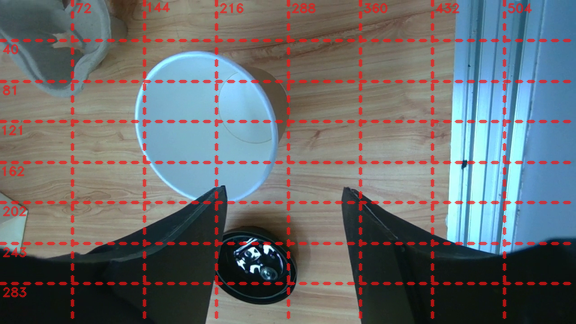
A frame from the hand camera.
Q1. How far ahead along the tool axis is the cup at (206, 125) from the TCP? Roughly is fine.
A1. ~89 millimetres.

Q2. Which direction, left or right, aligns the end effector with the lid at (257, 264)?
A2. Left.

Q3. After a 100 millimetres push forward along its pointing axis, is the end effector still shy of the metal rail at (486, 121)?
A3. No.

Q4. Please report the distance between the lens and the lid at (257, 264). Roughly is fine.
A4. ~292 millimetres.

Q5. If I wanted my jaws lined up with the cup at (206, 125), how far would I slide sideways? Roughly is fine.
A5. 63 millimetres left.

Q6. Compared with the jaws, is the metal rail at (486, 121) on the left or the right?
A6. Right.

